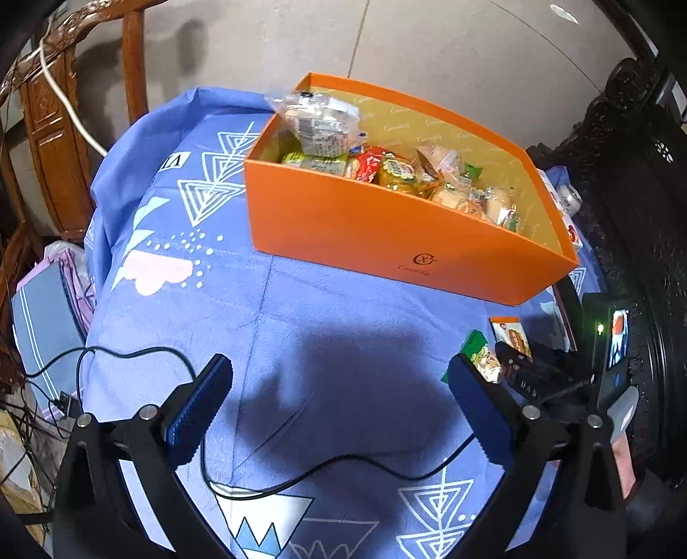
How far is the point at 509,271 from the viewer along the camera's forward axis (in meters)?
0.22

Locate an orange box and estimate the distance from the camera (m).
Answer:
(387, 228), 0.203 m

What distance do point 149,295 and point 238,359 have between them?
11.8 cm

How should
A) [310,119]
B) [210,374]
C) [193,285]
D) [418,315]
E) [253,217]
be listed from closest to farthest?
1. [210,374]
2. [310,119]
3. [253,217]
4. [193,285]
5. [418,315]

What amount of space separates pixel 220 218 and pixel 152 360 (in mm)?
170

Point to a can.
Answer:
(569, 200)

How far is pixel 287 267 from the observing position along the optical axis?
26.0cm

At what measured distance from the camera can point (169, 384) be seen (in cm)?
18.6

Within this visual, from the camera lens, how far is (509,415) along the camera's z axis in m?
0.06

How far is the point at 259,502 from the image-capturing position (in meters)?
0.16

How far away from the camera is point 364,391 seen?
0.721 ft

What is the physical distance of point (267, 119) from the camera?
372mm

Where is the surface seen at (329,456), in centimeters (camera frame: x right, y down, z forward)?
(-0.8, 14.5, 18.8)

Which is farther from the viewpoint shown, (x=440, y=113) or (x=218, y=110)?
(x=218, y=110)

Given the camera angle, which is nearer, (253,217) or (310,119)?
(310,119)

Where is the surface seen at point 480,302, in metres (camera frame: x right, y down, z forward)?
(0.170, 0.022, 0.287)

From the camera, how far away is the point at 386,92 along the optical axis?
27.3 cm

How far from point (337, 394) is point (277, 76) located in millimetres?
493

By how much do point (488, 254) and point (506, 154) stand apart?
0.23 metres
